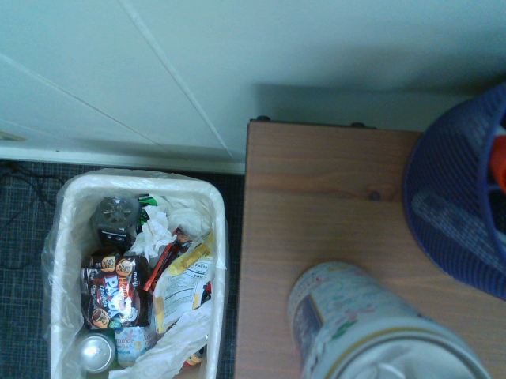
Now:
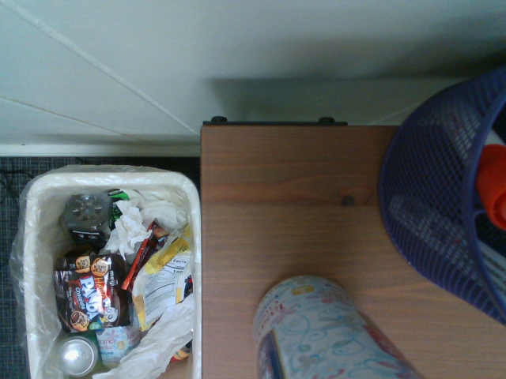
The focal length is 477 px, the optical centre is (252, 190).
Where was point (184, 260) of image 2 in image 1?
[205, 266]
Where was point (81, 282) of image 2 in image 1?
[106, 280]
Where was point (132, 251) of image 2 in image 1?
[156, 254]
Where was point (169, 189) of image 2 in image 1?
[196, 197]
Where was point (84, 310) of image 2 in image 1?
[106, 308]
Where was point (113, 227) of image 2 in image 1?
[139, 231]
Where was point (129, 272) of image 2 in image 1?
[151, 275]
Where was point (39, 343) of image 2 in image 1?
[61, 336]
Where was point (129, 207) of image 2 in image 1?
[156, 212]
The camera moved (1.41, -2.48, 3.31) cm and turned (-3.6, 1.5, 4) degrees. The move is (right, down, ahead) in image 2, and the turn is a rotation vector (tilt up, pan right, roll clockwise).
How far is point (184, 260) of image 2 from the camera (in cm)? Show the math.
Same point in image 1: (205, 266)
Lens distortion: small
Corrected for the turn = (205, 266) rotated by (3.6, -1.5, -4) degrees = (197, 239)
Shift in y = 239 - 260 = -21 px
Pixels from centre = 239 - 190 = 49 px
Depth = (focal length * move down - pixels from centre * move ahead) / shift = (477 * (-2.48) - 49 * 3.31) / (-21) = (-1182.96 - 162.19) / (-21) = -1345.15 / (-21) = 64.1 cm
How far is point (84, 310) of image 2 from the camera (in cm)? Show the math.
Same point in image 1: (106, 308)
Lens distortion: small
Corrected for the turn = (106, 308) rotated by (3.6, -1.5, -4) degrees = (102, 288)
Shift in y = 288 - 310 = -22 px
Pixels from centre = 288 - 190 = 98 px
Depth = (focal length * move down - pixels from centre * move ahead) / shift = (477 * (-2.48) - 98 * 3.31) / (-22) = (-1182.96 - 324.38) / (-22) = -1507.34 / (-22) = 68.5 cm
